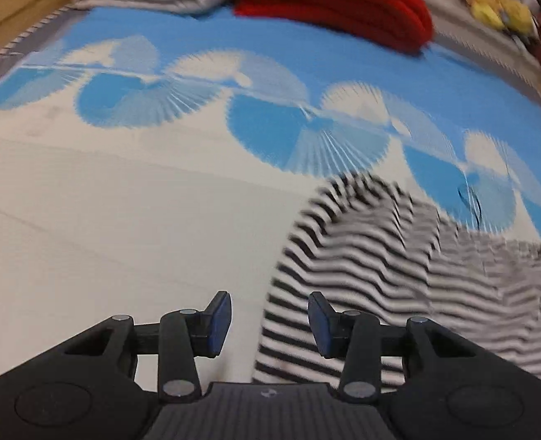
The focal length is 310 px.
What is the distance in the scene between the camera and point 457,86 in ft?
2.355

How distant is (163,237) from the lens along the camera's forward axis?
0.326 meters

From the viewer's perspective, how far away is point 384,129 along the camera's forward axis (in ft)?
1.674

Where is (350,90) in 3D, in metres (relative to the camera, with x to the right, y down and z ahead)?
(0.159, -0.260, 0.565)

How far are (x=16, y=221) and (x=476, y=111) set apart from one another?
0.998m

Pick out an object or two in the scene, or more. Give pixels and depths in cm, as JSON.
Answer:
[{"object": "black-and-white striped garment", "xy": [404, 263], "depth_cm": 33.2}]

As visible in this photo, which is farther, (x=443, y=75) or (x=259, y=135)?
(x=443, y=75)

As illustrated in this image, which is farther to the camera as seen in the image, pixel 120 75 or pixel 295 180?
pixel 120 75

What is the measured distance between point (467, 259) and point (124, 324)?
407 mm

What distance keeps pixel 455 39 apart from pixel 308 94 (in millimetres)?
1031

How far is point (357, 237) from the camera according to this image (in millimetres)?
347

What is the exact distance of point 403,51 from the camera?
72.5 cm

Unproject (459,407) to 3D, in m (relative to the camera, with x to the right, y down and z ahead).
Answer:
(0.039, 0.039, 0.046)

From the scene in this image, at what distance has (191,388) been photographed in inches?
2.36

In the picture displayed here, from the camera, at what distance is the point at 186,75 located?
514mm

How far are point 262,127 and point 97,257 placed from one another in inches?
11.70

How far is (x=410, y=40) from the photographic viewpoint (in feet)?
2.246

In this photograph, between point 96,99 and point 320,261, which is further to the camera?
point 96,99
